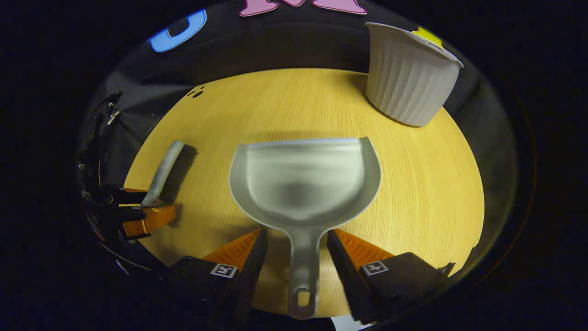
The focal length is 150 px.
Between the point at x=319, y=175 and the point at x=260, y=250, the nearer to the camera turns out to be the point at x=260, y=250.
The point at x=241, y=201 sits 15.9 centimetres from the camera.
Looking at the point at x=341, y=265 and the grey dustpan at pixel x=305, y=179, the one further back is the grey dustpan at pixel x=305, y=179.
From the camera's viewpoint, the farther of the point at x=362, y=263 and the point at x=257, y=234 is the point at x=257, y=234.
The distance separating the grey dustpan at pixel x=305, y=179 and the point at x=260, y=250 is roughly 11.6 centimetres.
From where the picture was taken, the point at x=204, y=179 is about 22.3 centimetres away.
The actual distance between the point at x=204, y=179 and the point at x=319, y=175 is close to 19.4 centimetres.
